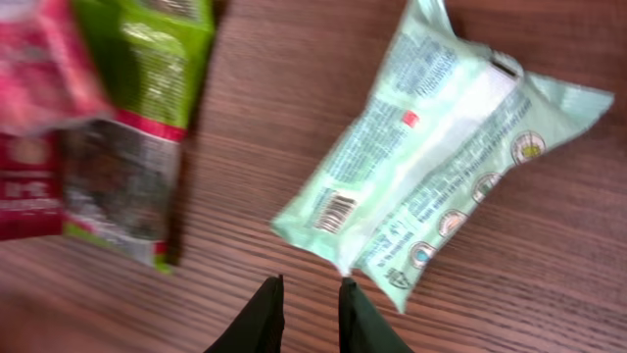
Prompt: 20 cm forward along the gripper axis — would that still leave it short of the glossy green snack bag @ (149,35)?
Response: no

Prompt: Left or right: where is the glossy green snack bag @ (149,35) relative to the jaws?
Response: left

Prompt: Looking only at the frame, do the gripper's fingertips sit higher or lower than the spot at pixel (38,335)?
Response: higher

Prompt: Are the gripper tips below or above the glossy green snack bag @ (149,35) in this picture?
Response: below

